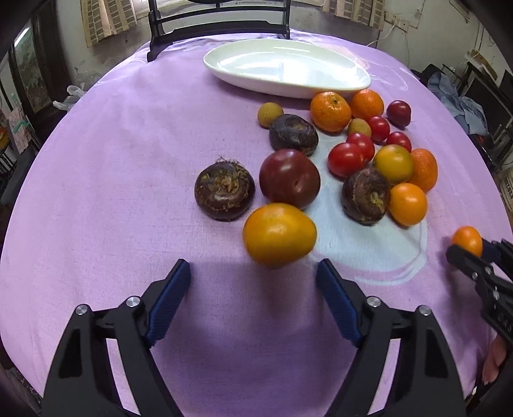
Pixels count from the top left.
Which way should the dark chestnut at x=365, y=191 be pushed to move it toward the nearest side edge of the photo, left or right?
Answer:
Right.
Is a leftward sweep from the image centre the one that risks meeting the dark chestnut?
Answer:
No.
